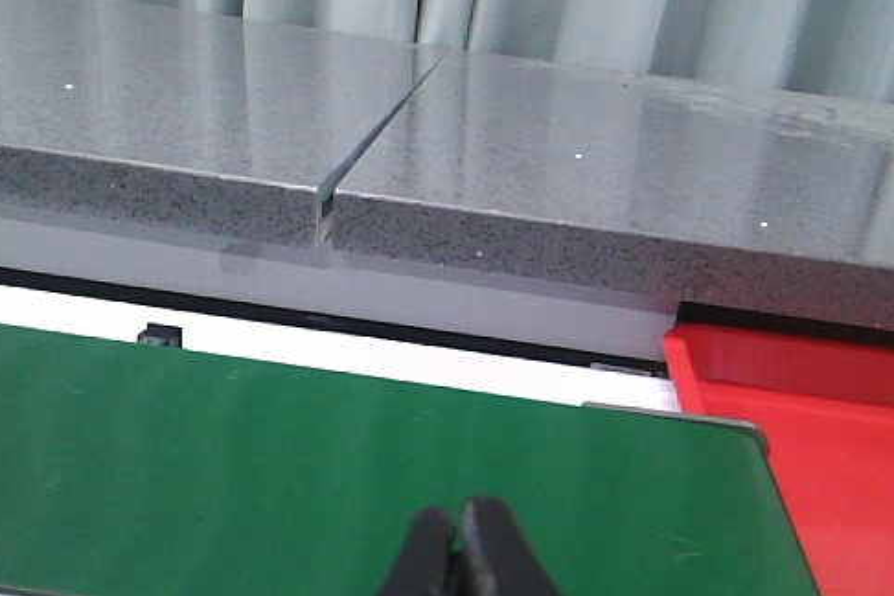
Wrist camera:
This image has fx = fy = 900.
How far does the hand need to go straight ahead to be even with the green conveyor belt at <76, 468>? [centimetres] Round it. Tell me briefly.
The axial distance from the jaws to the green conveyor belt at <76, 468> is 17cm.
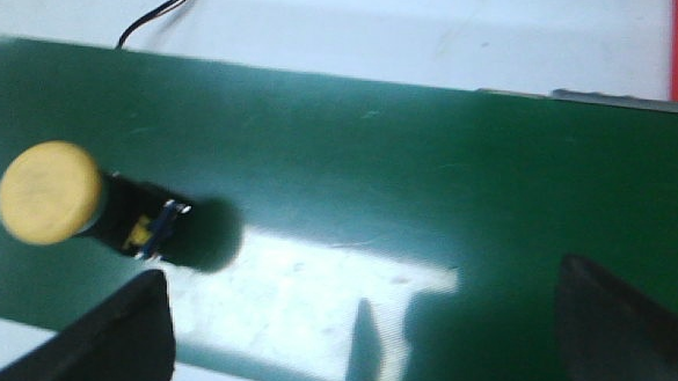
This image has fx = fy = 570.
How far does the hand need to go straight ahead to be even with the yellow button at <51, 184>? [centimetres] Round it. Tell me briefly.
The axial distance from the jaws to the yellow button at <51, 184> is 8cm.
